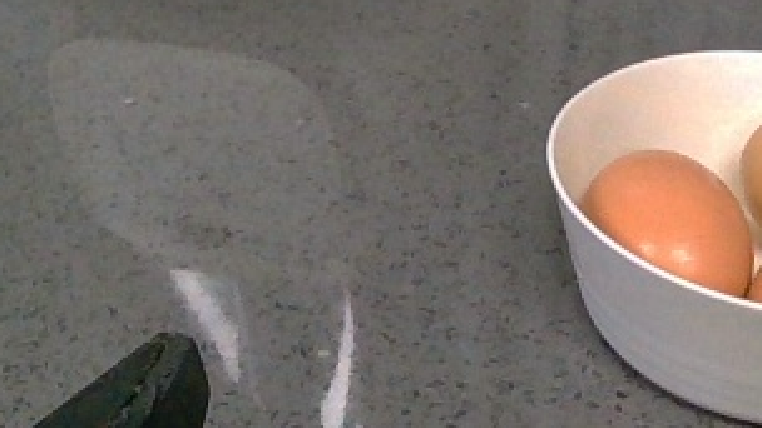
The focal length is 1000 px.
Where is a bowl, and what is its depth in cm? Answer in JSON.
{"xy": [750, 361], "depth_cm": 20.8}
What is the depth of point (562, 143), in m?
0.25
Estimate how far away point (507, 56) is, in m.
0.40
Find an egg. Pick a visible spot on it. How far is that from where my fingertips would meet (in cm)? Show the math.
Where the fingertips would meet: pixel (589, 367), depth ≈ 10.0 cm
Egg: pixel (655, 203), depth ≈ 23.6 cm
Forward = object depth - fingertip depth = 23.6 - 10.0 = 13.6 cm
Right of the fingertips ≈ 2.6 cm
Down from the fingertips ≈ -0.8 cm
Total distance = sqrt(forward^2 + right^2 + down^2) = sqrt(13.6^2 + 2.6^2 + (-0.8)^2) = 13.9 cm
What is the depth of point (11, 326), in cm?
25.6
